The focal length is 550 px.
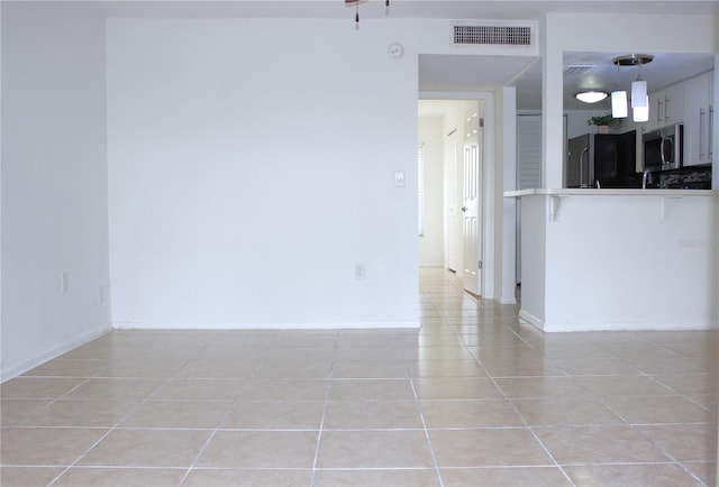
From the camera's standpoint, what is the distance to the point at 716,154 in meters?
3.94

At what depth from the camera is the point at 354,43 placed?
3.88 meters

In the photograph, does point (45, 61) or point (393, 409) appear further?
point (45, 61)

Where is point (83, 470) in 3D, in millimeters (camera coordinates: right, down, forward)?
(-876, 722, 1740)

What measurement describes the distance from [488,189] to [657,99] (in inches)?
76.1

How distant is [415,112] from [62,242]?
244 centimetres

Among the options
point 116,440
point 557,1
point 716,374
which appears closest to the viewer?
point 116,440

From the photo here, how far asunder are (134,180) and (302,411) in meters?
2.41

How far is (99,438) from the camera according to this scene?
6.59 ft

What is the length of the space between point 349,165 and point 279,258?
33.1 inches

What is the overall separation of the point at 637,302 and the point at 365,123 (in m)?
2.29

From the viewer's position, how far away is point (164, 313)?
395cm

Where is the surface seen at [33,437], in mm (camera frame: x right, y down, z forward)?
(-1200, 713, 2016)

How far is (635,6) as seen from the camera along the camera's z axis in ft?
12.0

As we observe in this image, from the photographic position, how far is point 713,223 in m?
3.84

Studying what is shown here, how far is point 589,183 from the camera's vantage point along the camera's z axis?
19.8 feet

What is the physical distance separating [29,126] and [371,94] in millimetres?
2132

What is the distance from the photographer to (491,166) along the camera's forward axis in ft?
17.3

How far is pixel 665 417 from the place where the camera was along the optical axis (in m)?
2.19

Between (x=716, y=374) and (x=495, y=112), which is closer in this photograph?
(x=716, y=374)

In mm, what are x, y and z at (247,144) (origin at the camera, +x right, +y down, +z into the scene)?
(-796, -708, 3900)

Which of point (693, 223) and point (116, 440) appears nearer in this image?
point (116, 440)

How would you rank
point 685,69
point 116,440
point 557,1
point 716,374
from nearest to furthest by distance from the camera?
point 116,440
point 716,374
point 557,1
point 685,69
